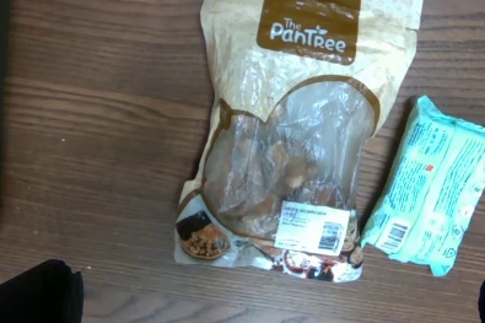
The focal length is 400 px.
How far to the side of the end effector does the teal packet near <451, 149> lie? No need to be exact. Answer: Right 133 millimeters.
How far are you from the white barcode label near <393, 236>? Measure from the fingertips. No need to be exact. Answer: 232 millimeters.
Would moving the gripper 100 millimeters in its pointing direction leave it still before the teal packet? Answer: Yes.
